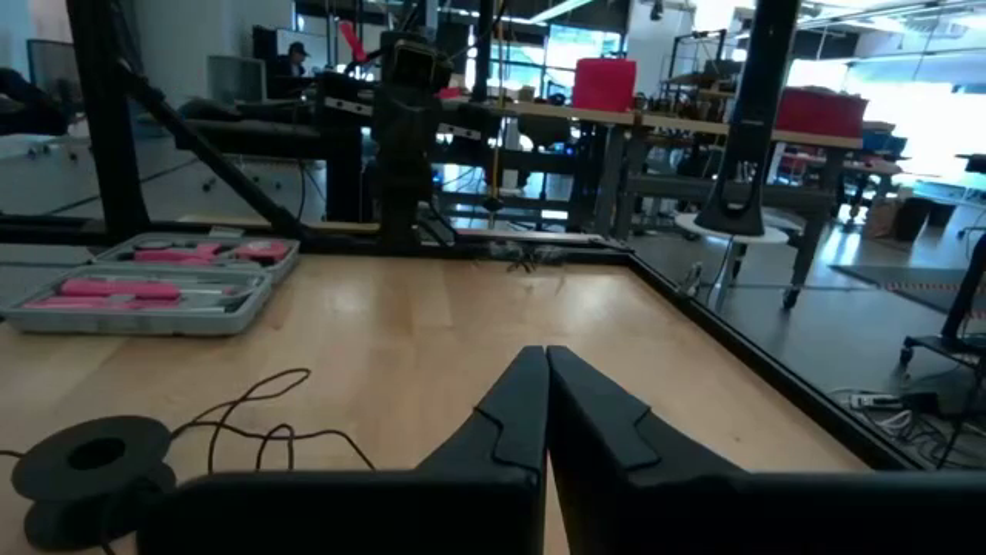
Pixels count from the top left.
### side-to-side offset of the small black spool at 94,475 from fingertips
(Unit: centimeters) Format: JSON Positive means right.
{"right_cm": -22.2}

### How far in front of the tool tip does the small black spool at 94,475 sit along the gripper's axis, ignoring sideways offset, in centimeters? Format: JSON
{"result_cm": 10.9}

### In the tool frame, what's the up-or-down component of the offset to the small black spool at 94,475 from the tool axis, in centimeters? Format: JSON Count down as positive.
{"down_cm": 13.0}

